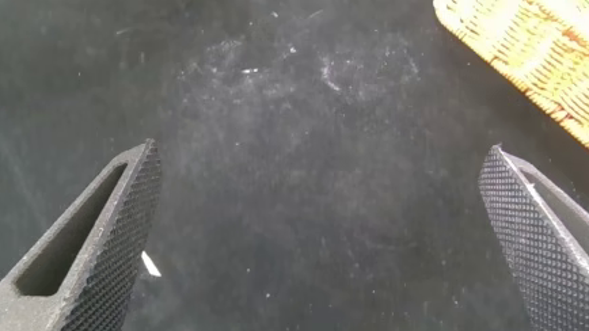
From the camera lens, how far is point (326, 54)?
327 millimetres

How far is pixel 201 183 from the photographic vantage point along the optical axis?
286 millimetres

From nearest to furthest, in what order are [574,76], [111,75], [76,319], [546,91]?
[76,319] < [574,76] < [546,91] < [111,75]

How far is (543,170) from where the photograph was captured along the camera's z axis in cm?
28.7

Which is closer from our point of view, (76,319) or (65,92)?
(76,319)

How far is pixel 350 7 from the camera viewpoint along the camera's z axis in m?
0.35

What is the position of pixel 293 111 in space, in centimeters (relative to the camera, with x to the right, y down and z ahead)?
(-0.1, -3.7, 30.7)

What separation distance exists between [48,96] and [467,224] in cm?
29.9

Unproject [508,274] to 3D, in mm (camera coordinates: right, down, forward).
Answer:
(126, 65, 259)

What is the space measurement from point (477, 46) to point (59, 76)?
306mm

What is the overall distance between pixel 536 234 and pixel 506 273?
179mm

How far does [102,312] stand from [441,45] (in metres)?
0.31

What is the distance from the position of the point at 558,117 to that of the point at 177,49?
0.897ft

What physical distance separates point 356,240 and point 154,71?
0.19 m

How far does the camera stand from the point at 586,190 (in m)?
0.28

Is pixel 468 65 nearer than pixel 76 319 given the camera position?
No

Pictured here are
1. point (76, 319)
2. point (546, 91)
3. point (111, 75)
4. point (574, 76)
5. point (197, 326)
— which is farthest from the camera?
point (111, 75)

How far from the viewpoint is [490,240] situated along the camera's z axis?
268 mm

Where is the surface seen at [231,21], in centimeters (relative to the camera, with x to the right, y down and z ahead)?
(-4.9, -11.1, 34.2)

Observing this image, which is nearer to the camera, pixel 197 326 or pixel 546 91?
pixel 197 326

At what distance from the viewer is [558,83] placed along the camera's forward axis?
285 millimetres

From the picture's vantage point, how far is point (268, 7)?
13.67 inches

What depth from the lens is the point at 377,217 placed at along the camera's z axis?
0.902ft
